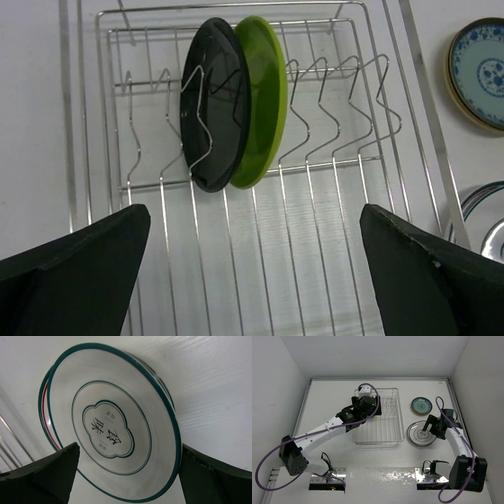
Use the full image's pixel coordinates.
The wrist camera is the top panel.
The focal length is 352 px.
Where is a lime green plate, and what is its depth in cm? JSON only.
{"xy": [264, 96], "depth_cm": 26.4}
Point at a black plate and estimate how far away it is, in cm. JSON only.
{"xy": [212, 105], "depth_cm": 28.8}
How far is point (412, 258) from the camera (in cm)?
9.6
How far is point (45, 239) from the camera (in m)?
0.330
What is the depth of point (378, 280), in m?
0.125
